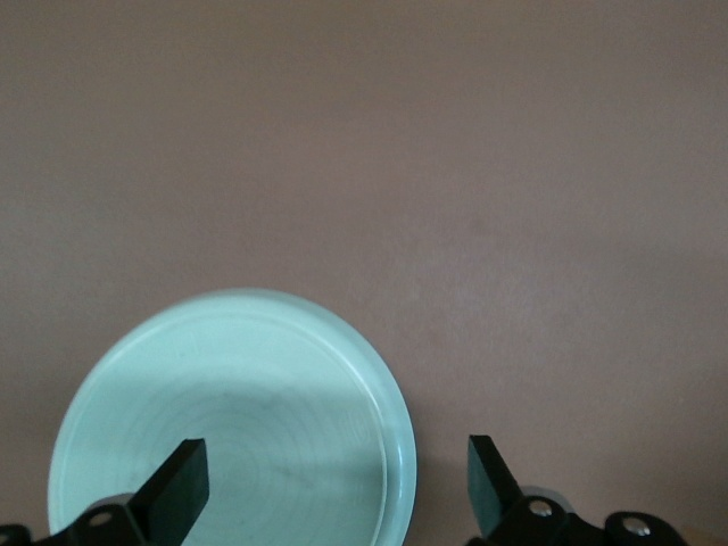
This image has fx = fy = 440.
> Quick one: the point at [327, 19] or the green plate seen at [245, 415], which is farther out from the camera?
The point at [327, 19]
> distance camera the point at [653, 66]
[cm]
25.8 cm
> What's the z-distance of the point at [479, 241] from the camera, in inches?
9.5 in
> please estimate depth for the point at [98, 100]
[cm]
26.1 cm
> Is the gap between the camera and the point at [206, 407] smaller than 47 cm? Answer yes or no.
Yes
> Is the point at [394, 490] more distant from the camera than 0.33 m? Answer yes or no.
No
